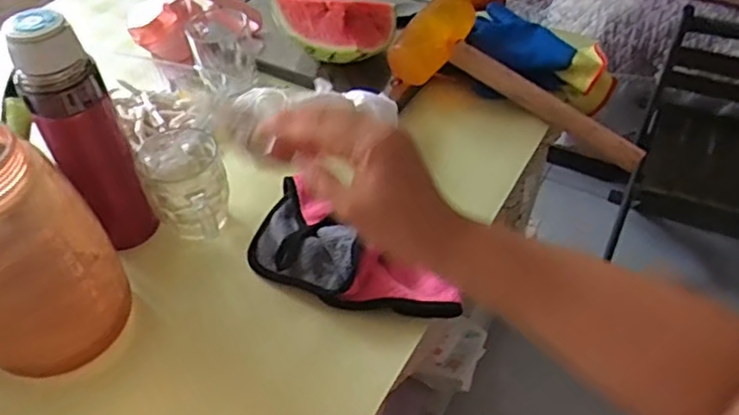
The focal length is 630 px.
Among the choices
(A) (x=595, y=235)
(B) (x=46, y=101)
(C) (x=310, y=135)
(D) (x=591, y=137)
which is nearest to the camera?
(C) (x=310, y=135)

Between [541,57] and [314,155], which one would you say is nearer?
[314,155]

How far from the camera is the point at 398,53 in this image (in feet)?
2.46

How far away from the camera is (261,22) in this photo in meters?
0.87

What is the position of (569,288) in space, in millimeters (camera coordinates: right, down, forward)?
(119, 48, 371)

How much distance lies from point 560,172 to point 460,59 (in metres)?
0.77

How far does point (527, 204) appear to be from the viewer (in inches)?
39.51

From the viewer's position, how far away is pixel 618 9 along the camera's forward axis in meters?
1.09

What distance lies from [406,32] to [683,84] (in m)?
0.67

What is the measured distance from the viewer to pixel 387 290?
55.9 centimetres

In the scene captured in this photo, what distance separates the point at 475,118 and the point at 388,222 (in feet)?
1.32

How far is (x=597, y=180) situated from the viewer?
4.594 feet

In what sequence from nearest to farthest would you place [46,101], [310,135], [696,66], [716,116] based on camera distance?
[310,135]
[46,101]
[696,66]
[716,116]

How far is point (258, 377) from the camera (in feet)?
1.74

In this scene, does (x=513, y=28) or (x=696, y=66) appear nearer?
(x=513, y=28)

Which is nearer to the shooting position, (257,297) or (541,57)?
(257,297)

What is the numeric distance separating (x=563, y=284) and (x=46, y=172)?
393 mm

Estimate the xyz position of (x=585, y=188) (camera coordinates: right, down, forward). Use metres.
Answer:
(0.497, -0.043, 1.431)

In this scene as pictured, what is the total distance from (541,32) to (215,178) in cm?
46.3

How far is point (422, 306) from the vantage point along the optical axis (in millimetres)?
544

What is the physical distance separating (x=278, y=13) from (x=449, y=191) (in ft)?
0.99

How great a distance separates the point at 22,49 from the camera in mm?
474

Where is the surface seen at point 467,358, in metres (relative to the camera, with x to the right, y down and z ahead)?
(0.140, 0.215, 0.887)
